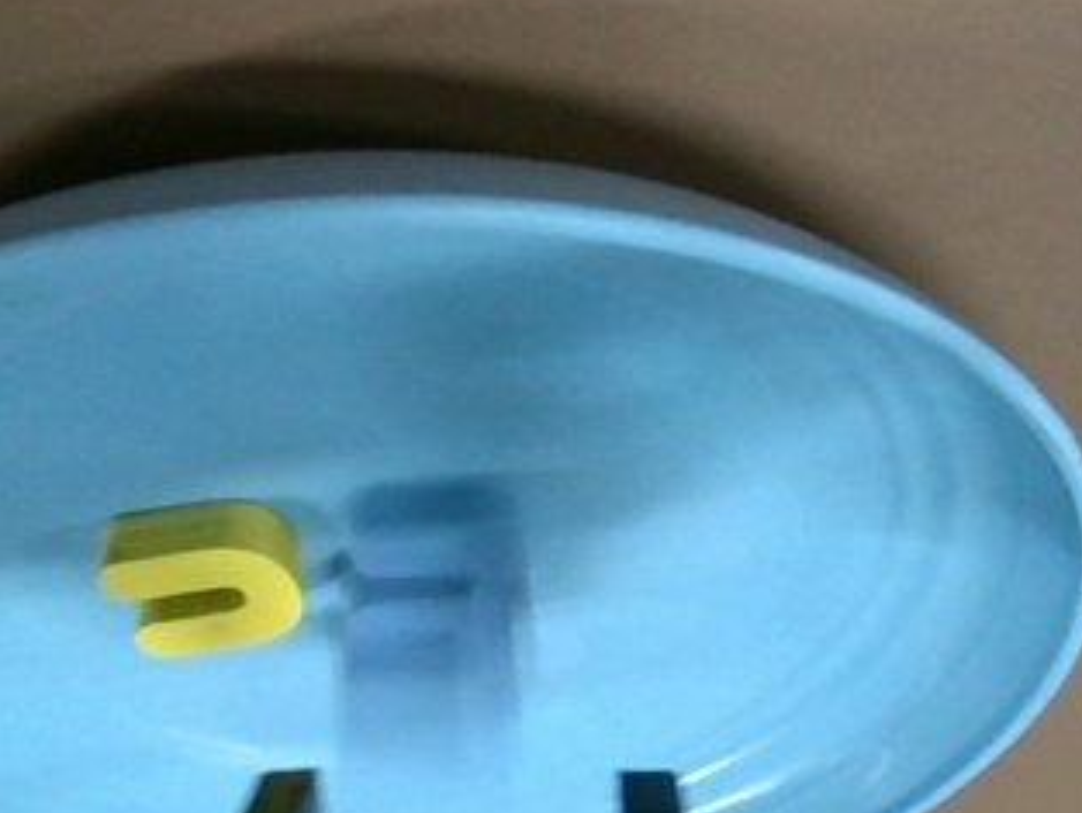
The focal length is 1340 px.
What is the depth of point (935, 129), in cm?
14.5
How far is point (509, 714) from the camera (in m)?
0.20
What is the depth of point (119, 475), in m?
0.17
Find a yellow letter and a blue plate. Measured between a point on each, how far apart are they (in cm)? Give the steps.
Yellow letter: pixel (202, 576), depth ≈ 17.0 cm
Blue plate: pixel (897, 520), depth ≈ 19.1 cm
Gap in the image plane ≈ 9.4 cm
Depth gap = 19.1 - 17.0 = 2.1 cm
Straight-line distance = √(gap in the image plane² + depth gap²) = √(9.4² + 2.1²) = 9.6 cm
